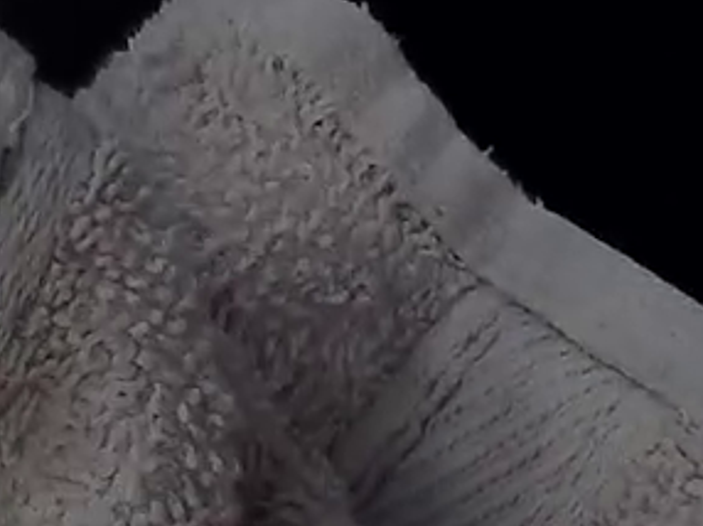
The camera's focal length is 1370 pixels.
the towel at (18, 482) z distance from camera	12.1 centimetres
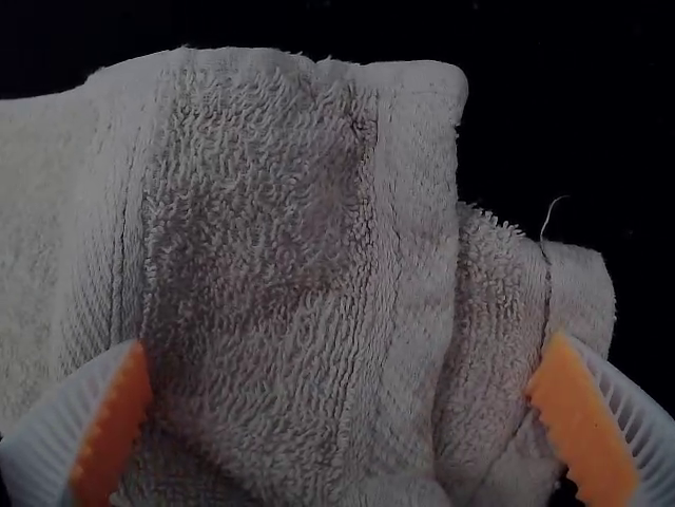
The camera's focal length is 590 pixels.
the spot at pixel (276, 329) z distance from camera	12.8 centimetres
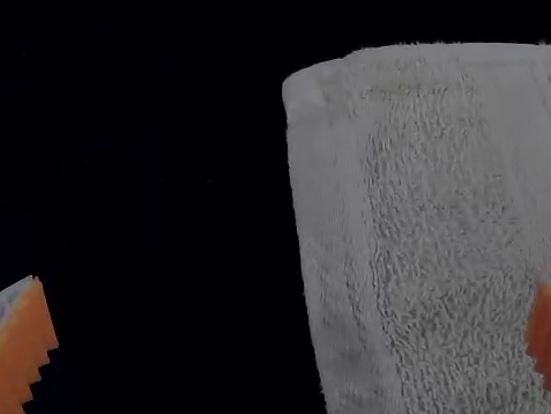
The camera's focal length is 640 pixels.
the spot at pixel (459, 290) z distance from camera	15.6 centimetres
